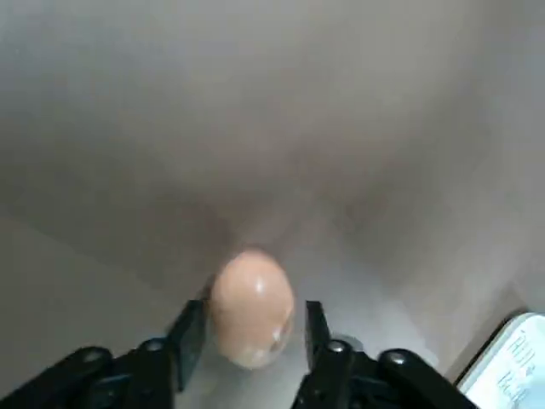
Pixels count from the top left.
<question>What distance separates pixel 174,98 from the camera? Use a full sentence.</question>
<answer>Looking through the camera, pixel 174,98 is about 0.147 metres away.</answer>
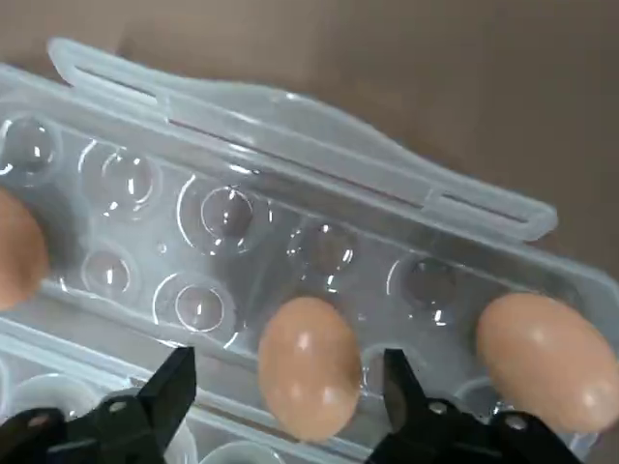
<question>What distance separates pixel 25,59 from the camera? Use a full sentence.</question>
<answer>Looking through the camera, pixel 25,59 is about 0.161 metres away.</answer>
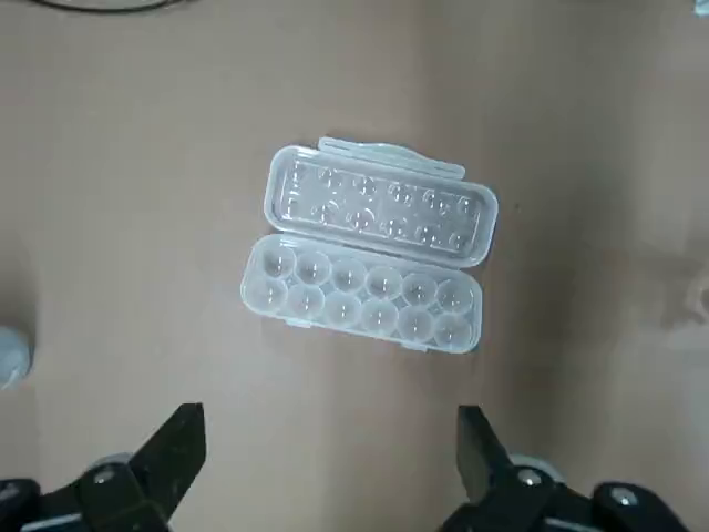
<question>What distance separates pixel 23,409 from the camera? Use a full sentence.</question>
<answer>Looking through the camera, pixel 23,409 is about 0.610 metres away.</answer>
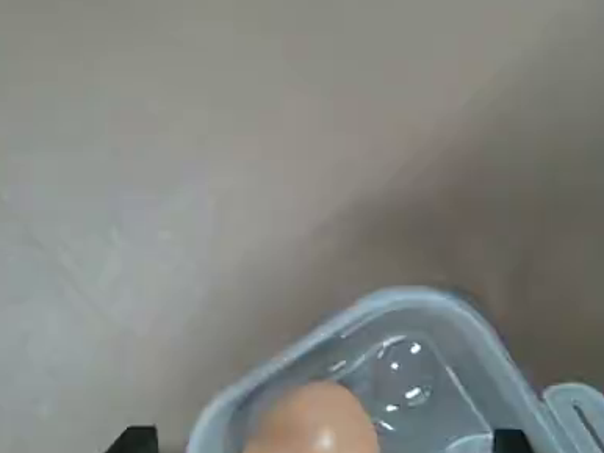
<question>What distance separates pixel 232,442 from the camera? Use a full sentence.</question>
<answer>Looking through the camera, pixel 232,442 is about 0.200 metres away.</answer>
